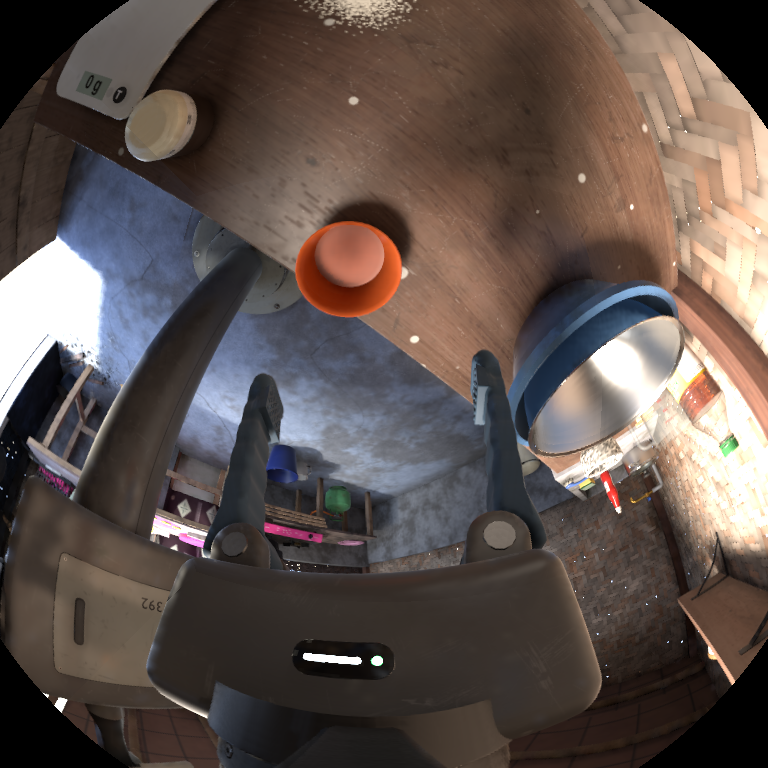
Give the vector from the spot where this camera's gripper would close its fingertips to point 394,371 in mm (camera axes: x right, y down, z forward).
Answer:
(64, -66, 1320)

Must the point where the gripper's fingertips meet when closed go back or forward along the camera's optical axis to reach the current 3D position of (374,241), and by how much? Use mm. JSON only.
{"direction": "forward", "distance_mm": 65}

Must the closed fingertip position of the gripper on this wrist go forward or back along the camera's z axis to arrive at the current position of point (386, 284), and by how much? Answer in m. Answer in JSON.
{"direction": "forward", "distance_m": 0.072}

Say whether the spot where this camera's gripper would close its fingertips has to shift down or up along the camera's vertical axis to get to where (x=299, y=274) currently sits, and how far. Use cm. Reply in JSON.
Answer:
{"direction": "up", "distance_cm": 9.4}

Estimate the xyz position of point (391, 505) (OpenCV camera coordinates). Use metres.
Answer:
(0.083, 1.352, 2.890)

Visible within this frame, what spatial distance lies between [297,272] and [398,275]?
0.287 ft

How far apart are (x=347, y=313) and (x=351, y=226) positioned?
84 millimetres

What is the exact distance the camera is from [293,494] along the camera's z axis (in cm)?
259.4

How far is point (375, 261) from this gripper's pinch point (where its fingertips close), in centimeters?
14.5

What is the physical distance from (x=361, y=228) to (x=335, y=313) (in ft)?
0.279

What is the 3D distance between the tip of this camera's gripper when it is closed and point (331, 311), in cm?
10.8

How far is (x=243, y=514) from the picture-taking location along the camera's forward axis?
80 mm

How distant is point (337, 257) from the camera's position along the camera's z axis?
0.250 meters

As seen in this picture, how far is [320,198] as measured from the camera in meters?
0.207

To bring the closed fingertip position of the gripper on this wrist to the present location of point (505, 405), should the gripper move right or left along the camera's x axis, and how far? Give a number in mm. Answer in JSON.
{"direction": "right", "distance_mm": 63}

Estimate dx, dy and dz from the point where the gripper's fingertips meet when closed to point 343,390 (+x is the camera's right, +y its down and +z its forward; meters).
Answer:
(-0.224, 0.038, 1.396)

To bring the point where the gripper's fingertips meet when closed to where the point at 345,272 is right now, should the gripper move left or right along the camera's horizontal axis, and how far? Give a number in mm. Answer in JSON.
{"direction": "left", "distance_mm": 32}

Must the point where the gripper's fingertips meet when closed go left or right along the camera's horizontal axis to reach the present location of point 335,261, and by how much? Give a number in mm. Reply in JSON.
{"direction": "left", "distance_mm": 41}

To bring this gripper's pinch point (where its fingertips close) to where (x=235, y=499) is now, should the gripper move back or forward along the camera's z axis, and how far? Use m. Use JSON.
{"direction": "back", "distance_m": 0.092}

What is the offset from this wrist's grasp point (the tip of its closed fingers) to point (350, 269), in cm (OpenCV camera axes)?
(-2.6, -11.4, 8.4)
